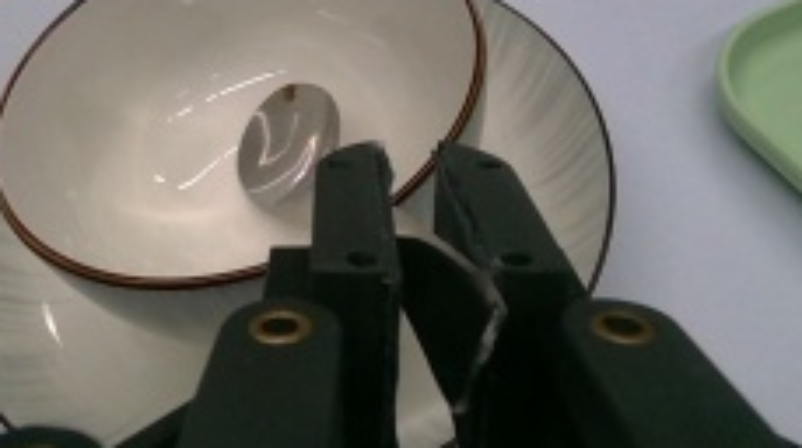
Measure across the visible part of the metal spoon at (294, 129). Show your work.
Physical span: about 3.3 cm
Edges: (250, 193), (320, 92)
Apparent span = sqrt((320 - 250)^2 + (193 - 92)^2) = 123 px
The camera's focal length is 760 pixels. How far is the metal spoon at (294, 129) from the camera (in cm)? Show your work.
Distance from the camera = focal length * physical span / apparent span = 760 * 3.3 / 123 = 20.4 cm
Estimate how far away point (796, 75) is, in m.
0.227
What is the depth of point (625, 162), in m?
0.222
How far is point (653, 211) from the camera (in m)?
0.210
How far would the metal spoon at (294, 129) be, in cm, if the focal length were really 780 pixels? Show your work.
Distance from the camera = focal length * physical span / apparent span = 780 * 3.3 / 123 = 20.9 cm
